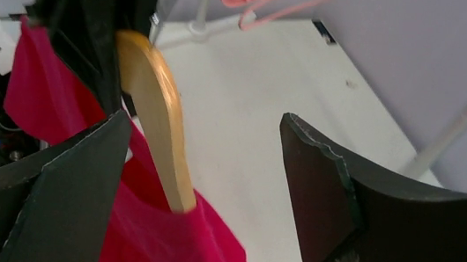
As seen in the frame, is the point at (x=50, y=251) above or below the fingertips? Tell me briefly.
The point at (x=50, y=251) appears below the fingertips in the frame.
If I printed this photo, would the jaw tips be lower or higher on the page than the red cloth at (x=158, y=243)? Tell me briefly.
The jaw tips are higher in the photo.
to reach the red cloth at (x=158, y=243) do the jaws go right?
no
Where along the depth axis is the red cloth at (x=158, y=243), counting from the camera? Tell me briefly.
It's about 0.246 m away.
